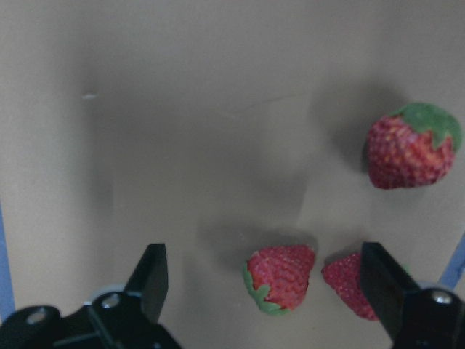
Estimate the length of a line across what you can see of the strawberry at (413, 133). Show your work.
Actual size ≈ 3.0 cm
Opposite edges: (412, 103), (416, 186)
Apparent size = √((416 − 412)² + (186 − 103)²) = 83 px
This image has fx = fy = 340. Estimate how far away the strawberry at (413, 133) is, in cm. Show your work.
Distance = focal length × actual size / apparent size = 340 × 3.0 / 83 = 12.3 cm
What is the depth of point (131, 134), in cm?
15.0
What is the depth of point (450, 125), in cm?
11.9
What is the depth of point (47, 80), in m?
0.141
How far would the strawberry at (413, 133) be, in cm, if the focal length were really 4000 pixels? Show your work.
Distance = focal length × actual size / apparent size = 4000 × 3.0 / 83 = 144.6 cm
